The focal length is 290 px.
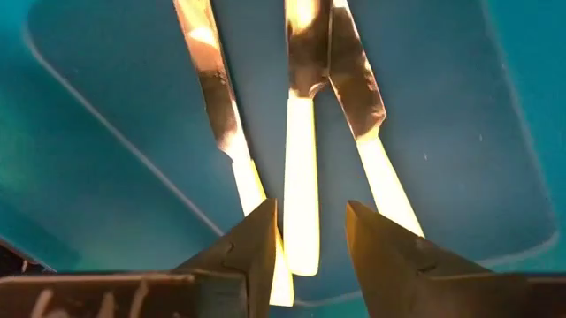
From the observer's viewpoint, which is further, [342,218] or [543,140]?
[342,218]

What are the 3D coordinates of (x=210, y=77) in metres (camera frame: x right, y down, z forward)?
(-0.032, -0.036, 0.122)

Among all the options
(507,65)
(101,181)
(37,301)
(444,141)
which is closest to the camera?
(37,301)

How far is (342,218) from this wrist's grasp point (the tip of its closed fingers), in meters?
0.053

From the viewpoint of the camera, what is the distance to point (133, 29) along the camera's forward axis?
11.9 centimetres

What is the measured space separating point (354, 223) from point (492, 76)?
0.254 ft

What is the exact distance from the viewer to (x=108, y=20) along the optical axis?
118 mm

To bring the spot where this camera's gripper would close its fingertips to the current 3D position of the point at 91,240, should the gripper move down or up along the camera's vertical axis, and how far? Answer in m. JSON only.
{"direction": "down", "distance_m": 0.020}

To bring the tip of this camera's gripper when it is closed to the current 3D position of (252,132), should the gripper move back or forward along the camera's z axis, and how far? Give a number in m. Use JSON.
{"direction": "forward", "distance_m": 0.027}

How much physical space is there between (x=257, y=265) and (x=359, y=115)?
0.080 meters

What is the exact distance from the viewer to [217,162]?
15.0cm

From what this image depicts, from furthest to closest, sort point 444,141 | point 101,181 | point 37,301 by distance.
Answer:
point 101,181, point 444,141, point 37,301

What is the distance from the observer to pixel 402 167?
0.134 metres

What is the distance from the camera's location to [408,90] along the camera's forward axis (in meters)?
0.115

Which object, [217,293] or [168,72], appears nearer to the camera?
[217,293]

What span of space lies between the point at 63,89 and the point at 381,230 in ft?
0.510

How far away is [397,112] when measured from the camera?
12.0cm

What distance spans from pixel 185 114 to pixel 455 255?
12.1 cm

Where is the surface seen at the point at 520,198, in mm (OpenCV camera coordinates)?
(111, 17, 133)

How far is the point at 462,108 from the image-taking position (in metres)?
0.115

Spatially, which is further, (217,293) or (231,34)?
(231,34)

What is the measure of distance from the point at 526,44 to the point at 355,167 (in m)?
0.078

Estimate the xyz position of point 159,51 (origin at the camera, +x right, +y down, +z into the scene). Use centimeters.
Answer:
(-5.4, -4.7, 12.2)

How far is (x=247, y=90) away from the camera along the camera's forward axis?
0.412ft

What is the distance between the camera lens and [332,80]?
0.378ft

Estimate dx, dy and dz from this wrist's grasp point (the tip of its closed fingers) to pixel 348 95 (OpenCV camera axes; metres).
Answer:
(0.016, -0.046, 0.008)

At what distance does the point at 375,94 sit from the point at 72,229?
14.8 cm
